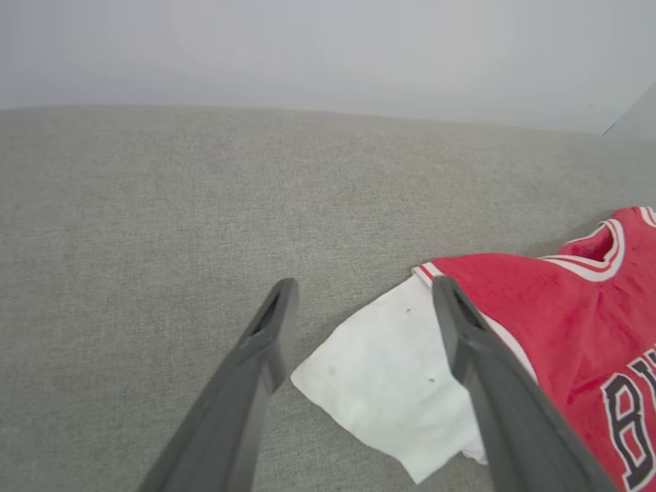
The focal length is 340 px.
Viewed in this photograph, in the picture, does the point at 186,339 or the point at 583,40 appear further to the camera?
the point at 583,40

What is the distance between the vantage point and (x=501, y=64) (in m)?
0.46

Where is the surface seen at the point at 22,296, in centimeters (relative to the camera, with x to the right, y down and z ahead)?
(-18.7, 3.1, 22.0)

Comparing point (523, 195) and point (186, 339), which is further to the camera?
point (523, 195)

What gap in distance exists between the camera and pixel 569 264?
23.9 cm

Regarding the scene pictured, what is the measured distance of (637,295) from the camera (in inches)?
9.34

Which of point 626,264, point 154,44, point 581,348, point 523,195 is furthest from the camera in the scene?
point 154,44

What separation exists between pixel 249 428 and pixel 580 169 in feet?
1.49

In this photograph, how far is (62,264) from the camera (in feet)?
0.77

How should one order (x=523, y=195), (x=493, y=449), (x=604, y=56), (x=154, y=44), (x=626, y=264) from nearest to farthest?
(x=493, y=449), (x=626, y=264), (x=523, y=195), (x=154, y=44), (x=604, y=56)

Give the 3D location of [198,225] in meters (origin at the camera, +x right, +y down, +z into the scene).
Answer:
(-0.094, -0.016, 0.258)

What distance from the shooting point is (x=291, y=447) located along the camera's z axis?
19.5cm

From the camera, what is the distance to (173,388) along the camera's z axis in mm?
203

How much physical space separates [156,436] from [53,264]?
13.2 cm

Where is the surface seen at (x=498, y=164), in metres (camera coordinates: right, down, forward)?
(0.186, -0.089, 0.343)

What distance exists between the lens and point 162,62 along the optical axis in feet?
1.32

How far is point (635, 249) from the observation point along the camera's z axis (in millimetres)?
266

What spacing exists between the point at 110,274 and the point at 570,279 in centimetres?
32.3

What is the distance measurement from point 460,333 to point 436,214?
0.743 feet

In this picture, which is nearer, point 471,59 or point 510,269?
point 510,269

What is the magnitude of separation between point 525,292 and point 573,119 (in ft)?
1.87

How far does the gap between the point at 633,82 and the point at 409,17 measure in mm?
476

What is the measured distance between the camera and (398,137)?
0.34 meters
